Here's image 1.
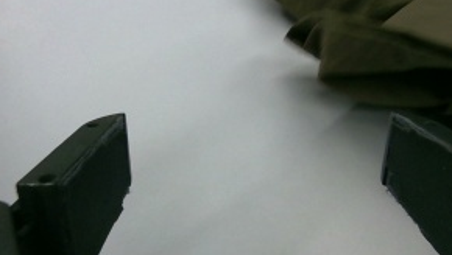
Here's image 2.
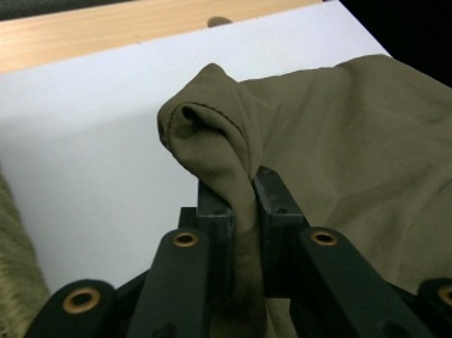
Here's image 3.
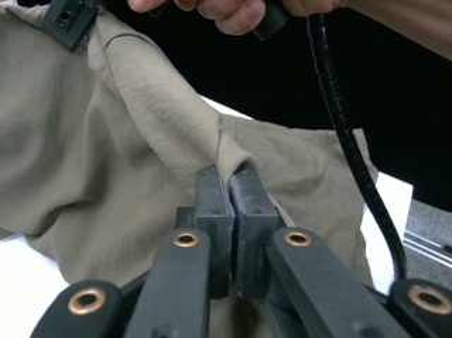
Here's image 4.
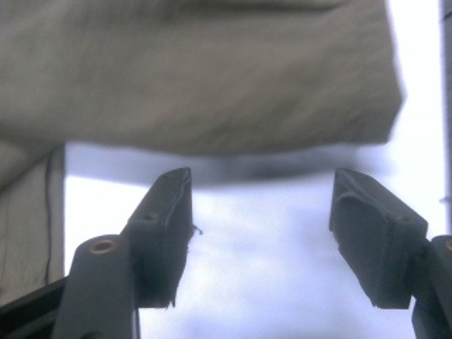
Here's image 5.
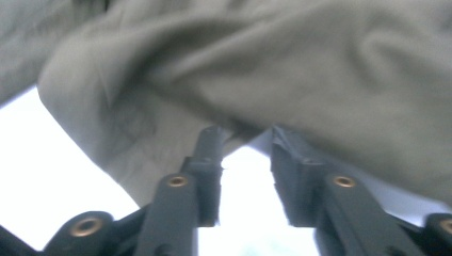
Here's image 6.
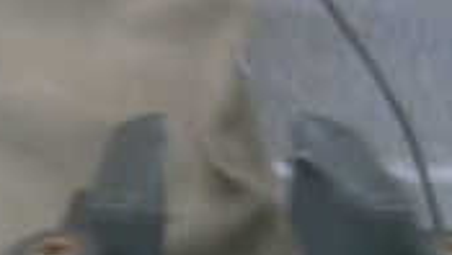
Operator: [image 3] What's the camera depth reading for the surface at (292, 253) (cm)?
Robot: 6.8cm
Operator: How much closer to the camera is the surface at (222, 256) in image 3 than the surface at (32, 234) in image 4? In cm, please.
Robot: 6.0cm
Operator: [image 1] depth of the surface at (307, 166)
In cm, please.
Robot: 22.7cm
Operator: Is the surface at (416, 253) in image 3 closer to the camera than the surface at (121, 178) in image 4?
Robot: No
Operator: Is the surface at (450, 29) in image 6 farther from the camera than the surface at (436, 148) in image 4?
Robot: Yes
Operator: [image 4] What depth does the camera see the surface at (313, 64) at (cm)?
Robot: 11.8cm
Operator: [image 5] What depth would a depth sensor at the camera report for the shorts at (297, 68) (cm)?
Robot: 14.7cm
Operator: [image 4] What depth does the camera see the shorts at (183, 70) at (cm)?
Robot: 14.0cm
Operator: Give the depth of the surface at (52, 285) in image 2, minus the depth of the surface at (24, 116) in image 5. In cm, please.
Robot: 8.2cm
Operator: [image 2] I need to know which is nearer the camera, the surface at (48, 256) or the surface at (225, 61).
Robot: The surface at (48, 256)
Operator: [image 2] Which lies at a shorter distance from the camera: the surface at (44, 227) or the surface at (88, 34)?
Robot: The surface at (44, 227)
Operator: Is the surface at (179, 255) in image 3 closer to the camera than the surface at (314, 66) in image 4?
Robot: Yes
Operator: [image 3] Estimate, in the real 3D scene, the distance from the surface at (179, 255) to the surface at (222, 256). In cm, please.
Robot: 1.9cm
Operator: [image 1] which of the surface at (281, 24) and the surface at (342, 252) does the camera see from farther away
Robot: The surface at (281, 24)
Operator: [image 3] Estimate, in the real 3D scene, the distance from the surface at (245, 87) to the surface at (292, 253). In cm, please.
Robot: 111.6cm
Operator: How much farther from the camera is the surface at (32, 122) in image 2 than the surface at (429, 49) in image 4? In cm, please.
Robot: 14.5cm
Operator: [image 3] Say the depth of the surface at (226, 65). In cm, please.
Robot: 110.1cm
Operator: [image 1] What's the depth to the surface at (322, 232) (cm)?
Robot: 20.0cm
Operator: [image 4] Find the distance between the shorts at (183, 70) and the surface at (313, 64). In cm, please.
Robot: 5.8cm
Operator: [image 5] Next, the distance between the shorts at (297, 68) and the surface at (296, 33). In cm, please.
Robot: 2.4cm
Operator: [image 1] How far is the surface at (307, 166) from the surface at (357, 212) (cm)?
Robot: 4.1cm
